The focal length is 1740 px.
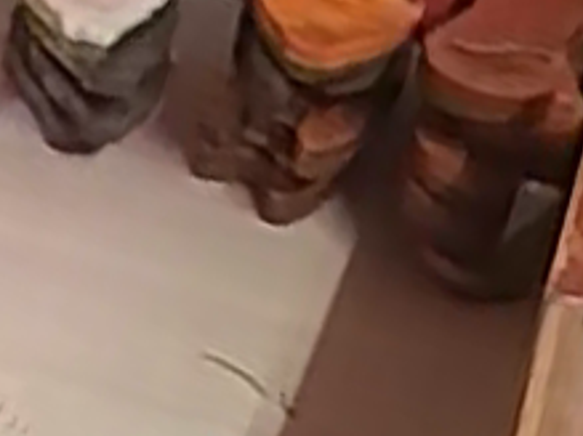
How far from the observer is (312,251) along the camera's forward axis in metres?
1.132

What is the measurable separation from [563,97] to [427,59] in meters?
0.083

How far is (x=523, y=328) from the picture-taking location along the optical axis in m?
1.040

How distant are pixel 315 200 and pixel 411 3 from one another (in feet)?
0.454

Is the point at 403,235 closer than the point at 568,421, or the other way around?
the point at 568,421

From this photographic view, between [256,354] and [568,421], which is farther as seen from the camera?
[256,354]

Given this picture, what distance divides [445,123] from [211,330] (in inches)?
7.51

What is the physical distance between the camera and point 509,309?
41.25 inches

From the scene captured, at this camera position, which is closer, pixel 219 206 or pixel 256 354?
pixel 256 354

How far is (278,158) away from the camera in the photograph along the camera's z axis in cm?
111.8

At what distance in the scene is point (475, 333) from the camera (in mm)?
1059

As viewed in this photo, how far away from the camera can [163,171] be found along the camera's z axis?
119.0 centimetres

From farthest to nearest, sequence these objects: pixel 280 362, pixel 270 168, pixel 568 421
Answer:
pixel 270 168
pixel 280 362
pixel 568 421

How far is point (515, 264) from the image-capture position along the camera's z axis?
103.4 cm

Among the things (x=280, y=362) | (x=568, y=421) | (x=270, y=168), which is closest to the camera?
(x=568, y=421)

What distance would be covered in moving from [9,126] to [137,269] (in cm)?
16.4

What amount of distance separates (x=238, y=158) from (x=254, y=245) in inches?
2.67

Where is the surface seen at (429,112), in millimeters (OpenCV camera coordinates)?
(83, -63, 1070)

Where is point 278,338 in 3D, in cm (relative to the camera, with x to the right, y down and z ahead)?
(-0.8, 7.2, 103.5)

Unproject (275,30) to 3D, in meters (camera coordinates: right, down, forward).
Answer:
(-0.010, -0.116, 1.086)

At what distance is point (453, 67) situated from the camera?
3.528 feet

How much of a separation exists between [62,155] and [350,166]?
0.192 meters

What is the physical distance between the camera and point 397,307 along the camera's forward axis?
1.099m
